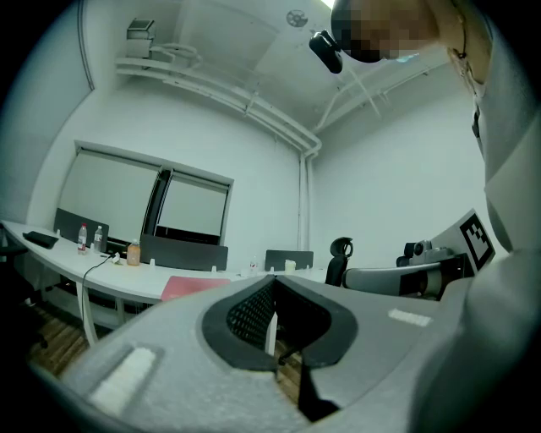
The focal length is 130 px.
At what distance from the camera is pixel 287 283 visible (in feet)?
0.320

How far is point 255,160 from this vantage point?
5.357ft

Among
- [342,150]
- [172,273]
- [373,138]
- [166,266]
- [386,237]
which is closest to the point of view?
[172,273]

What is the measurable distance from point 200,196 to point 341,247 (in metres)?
1.492

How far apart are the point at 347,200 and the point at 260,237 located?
1.295 meters

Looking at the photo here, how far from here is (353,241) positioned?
146.3cm

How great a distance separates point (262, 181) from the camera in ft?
5.364

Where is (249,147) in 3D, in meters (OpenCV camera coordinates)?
(-0.301, -0.911, 1.618)

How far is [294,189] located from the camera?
1.969 meters

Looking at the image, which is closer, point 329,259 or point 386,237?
point 386,237

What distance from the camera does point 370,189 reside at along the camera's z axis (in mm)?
1403

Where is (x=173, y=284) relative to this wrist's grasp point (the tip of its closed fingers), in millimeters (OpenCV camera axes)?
(-584, 361, 475)

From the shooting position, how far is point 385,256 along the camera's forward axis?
1121 millimetres

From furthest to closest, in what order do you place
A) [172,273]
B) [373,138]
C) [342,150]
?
[342,150] > [373,138] > [172,273]

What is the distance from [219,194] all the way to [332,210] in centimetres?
158.0

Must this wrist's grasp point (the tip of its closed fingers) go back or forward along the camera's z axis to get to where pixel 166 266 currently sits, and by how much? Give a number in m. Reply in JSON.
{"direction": "forward", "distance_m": 0.739}

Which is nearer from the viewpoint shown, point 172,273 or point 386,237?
point 172,273

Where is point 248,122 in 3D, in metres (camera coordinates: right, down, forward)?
(-0.361, -1.401, 1.684)

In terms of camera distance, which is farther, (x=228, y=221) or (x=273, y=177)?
(x=273, y=177)

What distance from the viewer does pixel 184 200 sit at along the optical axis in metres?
1.223

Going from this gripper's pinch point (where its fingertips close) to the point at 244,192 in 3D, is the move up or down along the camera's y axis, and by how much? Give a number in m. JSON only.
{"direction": "up", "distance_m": 0.307}

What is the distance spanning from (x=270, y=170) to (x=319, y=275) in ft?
4.835

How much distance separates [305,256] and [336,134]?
2.173 metres

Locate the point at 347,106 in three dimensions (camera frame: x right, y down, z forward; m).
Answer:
(1.366, -1.931, 1.691)

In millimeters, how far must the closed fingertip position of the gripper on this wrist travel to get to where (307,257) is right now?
1723

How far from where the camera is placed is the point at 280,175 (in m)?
1.839

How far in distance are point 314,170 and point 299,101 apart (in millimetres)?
1336
